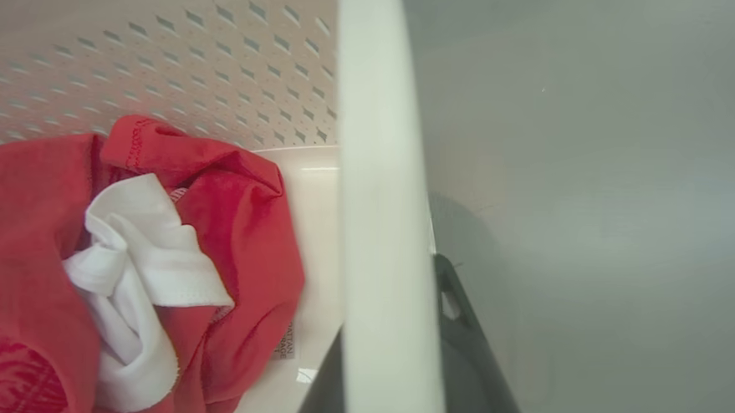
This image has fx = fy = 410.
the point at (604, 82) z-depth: 286 mm.
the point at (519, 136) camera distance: 286 mm.
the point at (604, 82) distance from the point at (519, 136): 75 mm.
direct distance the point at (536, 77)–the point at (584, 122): 50 mm.
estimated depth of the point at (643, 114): 272 mm.
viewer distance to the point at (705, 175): 246 mm.
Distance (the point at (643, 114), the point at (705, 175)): 59 mm.
